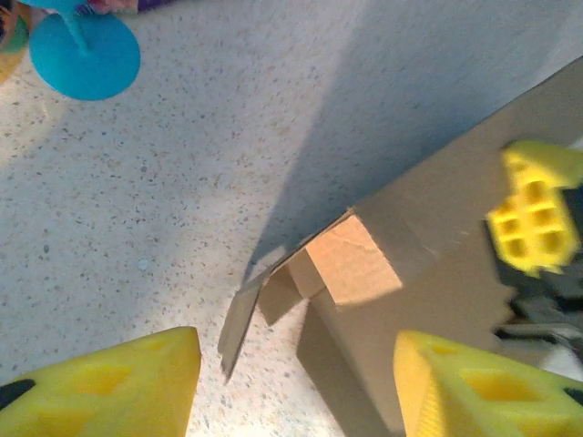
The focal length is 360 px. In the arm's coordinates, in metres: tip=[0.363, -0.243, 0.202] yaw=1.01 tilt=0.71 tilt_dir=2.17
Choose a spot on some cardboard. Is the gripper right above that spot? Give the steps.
Cardboard: pixel (404, 261)
Where the gripper would land: (218, 303)
Offset right in the image ≈ 0.057 m
Offset up in the image ≈ 0.025 m
Image right, in the arm's axes = (cos(yaw), sin(yaw)) = (cos(1.01), sin(1.01)) = (0.532, 0.847)
Image up, in the arm's axes = (-sin(yaw), cos(yaw)) = (-0.847, 0.532)
Move = offset right × image right + offset up × image up = 0.057 × (0.532, 0.847) + 0.025 × (-0.847, 0.532) = (0.009, 0.062) m
Target = tip + move = (0.363, -0.243) + (0.009, 0.062) = (0.372, -0.181) m
Length of the move = √(0.009² + 0.062²) = 0.063 m
Lined up (within 0.02 m)? 0.063 ≥ 0.02, so no
